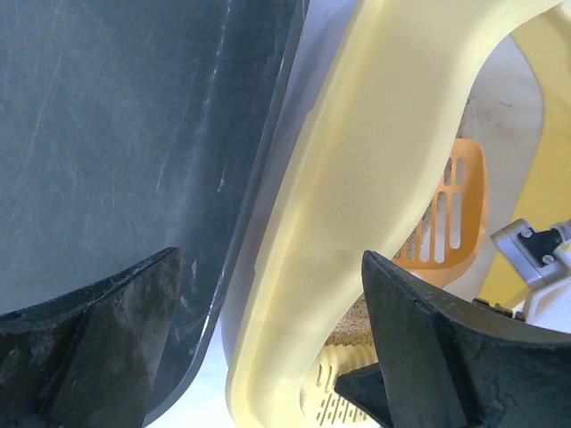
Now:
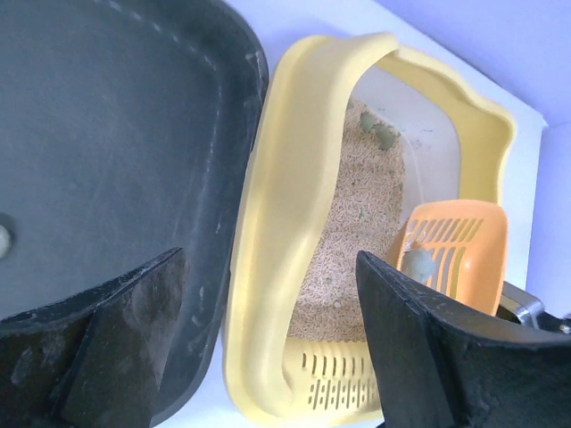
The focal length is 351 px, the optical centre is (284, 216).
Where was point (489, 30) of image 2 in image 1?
out of view
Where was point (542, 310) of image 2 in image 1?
out of view
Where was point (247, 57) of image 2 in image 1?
out of view
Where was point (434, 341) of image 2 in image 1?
on the gripper
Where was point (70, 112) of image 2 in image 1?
out of view
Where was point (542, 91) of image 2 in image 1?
out of view
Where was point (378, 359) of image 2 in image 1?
on the gripper
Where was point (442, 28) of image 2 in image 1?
out of view
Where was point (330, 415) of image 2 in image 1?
out of view
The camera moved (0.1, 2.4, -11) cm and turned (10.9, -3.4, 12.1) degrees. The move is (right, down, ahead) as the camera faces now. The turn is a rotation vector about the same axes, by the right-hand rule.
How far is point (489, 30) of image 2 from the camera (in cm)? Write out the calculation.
In image 1: out of view, so can't triangulate
Depth by eye ≈ 49.2 cm
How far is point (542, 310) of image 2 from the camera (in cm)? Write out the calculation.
In image 1: out of view, so can't triangulate
Depth by eye ≈ 26.1 cm
